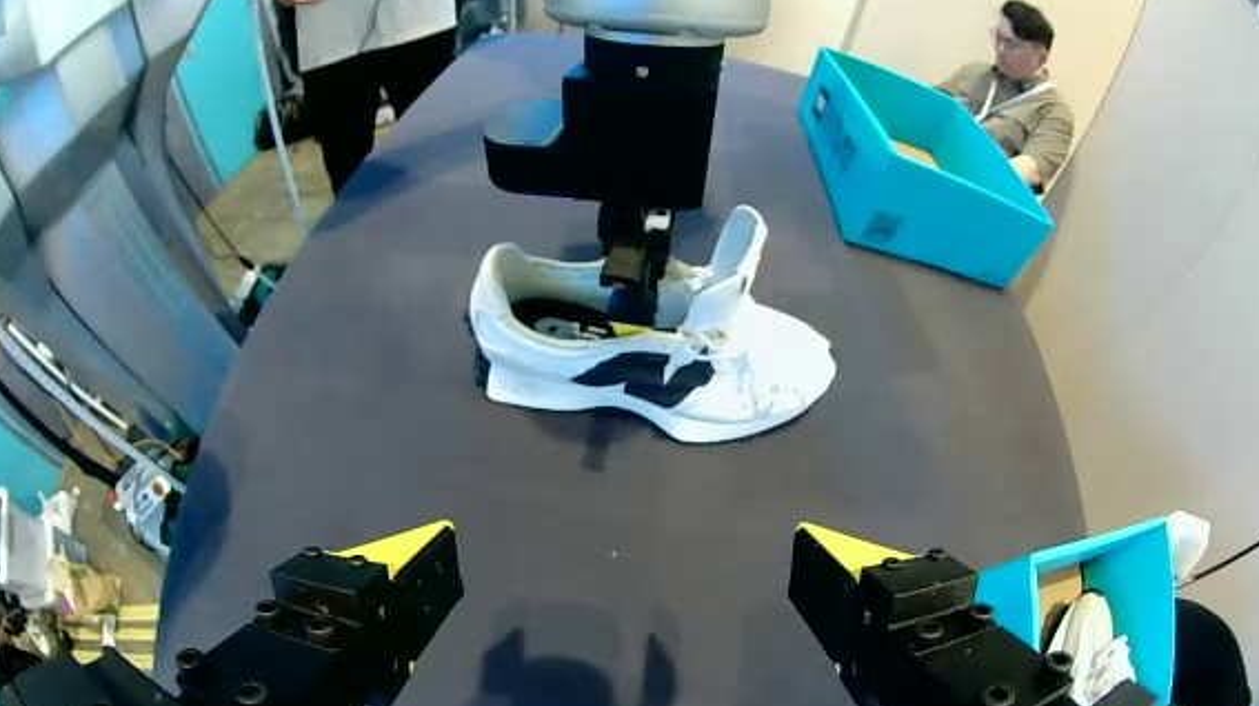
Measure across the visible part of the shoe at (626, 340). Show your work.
Actual size ~ 23.8 cm
Edges: (489, 362), (787, 315)
Apparent size = sqrt((787 - 489)**2 + (362 - 315)**2) = 302 px
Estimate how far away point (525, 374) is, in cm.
34.1
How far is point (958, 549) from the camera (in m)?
0.33
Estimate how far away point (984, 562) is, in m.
0.32
